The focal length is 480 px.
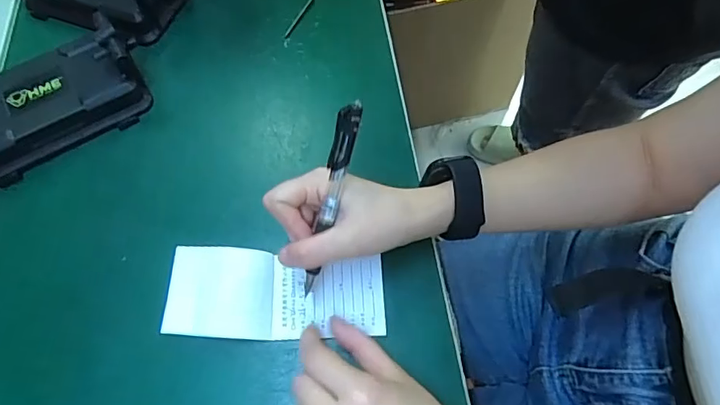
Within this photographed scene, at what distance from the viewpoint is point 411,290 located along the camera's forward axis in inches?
14.92

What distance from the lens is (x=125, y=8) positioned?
46.0 cm

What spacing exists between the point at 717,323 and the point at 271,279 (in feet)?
0.913

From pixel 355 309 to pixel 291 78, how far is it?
230 millimetres

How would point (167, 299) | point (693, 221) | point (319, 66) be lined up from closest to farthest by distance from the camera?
point (693, 221), point (167, 299), point (319, 66)

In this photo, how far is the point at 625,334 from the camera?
1.354 feet

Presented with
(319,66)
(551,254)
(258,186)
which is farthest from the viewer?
(551,254)

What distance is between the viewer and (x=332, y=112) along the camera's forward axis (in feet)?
1.455

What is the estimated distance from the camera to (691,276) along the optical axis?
28.4 centimetres

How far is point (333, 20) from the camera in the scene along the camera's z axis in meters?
0.489

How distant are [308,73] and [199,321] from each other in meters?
0.250

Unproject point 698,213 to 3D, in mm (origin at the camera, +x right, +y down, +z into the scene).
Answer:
(200, 6, 297)

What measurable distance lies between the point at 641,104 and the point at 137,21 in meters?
0.534

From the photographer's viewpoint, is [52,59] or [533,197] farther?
[52,59]

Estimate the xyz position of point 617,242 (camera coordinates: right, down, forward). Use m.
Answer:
(0.251, 0.039, 0.485)

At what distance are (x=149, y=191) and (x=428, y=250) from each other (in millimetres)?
250

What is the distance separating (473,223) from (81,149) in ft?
1.172

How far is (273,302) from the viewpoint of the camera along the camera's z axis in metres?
0.370

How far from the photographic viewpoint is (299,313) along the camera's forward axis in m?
0.367

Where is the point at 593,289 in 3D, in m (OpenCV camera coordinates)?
(0.187, 0.069, 0.398)

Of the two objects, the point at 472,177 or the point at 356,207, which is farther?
the point at 472,177

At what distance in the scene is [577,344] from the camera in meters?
0.454

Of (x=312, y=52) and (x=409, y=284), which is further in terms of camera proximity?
(x=312, y=52)
